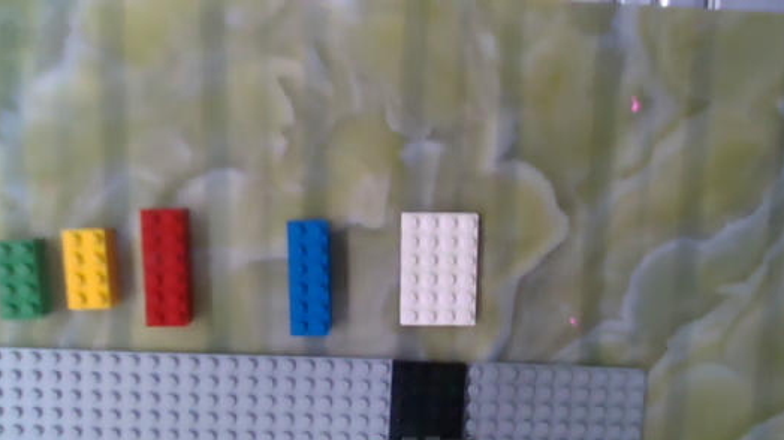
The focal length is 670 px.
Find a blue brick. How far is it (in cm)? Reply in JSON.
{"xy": [310, 274], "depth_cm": 25.3}
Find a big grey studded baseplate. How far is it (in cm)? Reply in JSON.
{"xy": [96, 433], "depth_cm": 26.4}
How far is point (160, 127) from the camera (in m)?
0.25
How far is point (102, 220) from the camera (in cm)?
25.6
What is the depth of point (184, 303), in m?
0.25
